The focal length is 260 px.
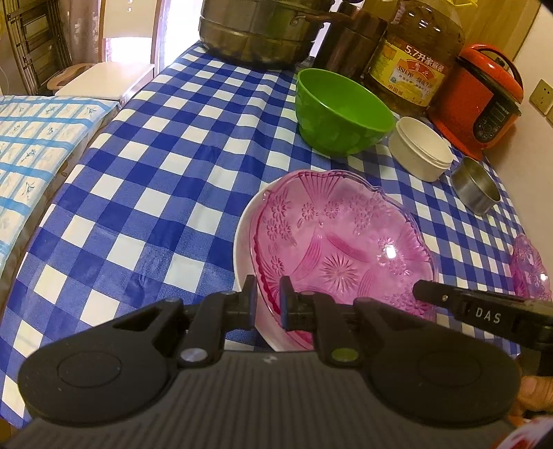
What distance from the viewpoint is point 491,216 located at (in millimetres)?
388

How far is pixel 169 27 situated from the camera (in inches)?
39.86

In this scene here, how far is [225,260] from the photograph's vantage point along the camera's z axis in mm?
216

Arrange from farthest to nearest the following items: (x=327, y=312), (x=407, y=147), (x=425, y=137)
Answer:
1. (x=425, y=137)
2. (x=407, y=147)
3. (x=327, y=312)

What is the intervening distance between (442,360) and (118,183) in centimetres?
28.1

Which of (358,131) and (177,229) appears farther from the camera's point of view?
(358,131)

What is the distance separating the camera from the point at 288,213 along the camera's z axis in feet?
0.78

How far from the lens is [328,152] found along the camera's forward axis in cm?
33.9

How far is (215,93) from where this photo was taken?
36.6cm

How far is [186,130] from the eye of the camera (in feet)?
0.98

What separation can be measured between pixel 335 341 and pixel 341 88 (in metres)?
0.40

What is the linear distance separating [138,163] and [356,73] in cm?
50.0

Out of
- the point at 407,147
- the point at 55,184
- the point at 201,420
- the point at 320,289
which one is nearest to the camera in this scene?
the point at 201,420

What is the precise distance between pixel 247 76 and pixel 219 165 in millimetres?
251

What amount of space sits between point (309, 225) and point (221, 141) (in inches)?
5.99

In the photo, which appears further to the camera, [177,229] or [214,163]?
[214,163]

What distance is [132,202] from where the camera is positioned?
0.22 metres

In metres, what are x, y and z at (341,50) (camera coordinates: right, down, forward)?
(0.153, -0.360, 0.449)

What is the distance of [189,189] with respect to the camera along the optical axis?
0.822 feet

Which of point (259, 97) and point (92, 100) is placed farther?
point (92, 100)

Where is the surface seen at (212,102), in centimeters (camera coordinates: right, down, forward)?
(-8.6, -17.3, 34.8)

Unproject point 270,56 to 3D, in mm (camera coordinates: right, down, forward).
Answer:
(0, -323, 438)

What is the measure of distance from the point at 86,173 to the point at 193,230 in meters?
0.14
